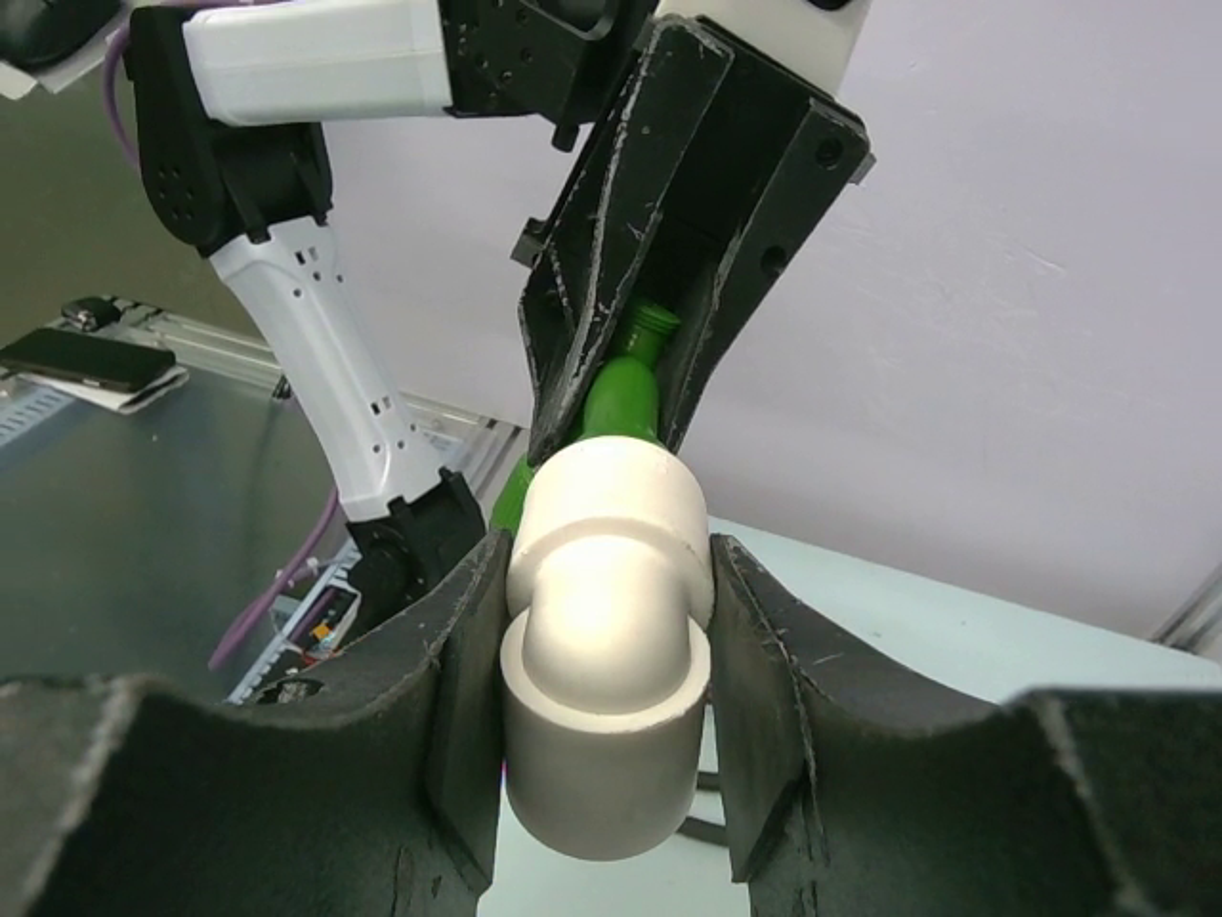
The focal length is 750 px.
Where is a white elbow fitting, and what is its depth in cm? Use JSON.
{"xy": [604, 650], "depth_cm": 11.2}
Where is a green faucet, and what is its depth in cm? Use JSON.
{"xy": [621, 402], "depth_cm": 19.2}
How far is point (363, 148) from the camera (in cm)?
71.2
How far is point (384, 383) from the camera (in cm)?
50.1
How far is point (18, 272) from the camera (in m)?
1.008
